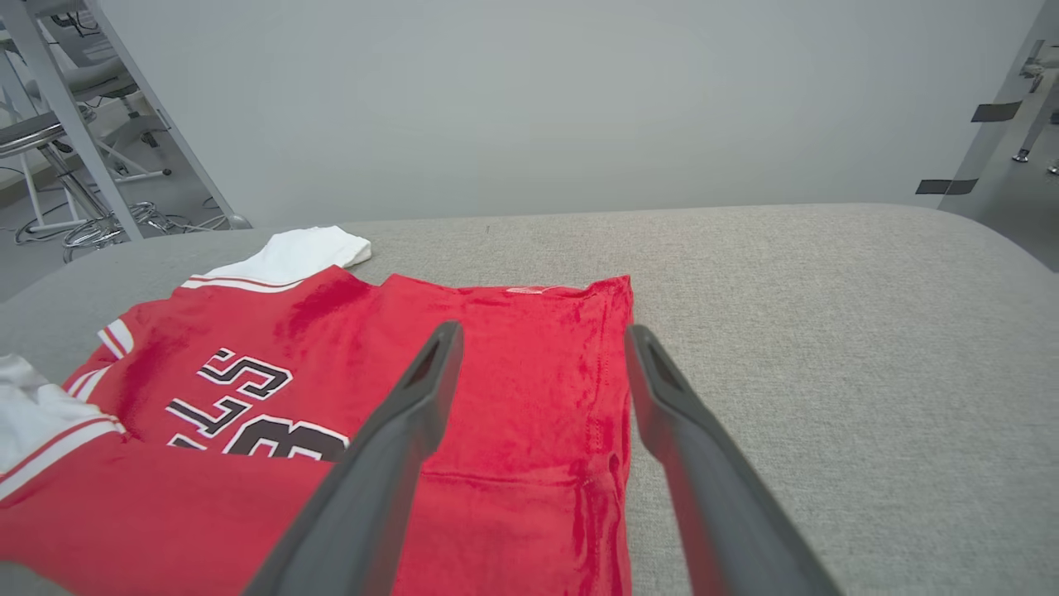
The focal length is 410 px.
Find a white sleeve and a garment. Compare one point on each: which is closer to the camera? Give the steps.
White sleeve: pixel (299, 253), depth ≈ 38.3 cm
Garment: pixel (241, 369), depth ≈ 26.9 cm
Compare the depths: 26.9 < 38.3
Closer: garment
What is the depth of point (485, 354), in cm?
25.8
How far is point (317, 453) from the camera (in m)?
0.22
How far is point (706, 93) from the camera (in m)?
0.47
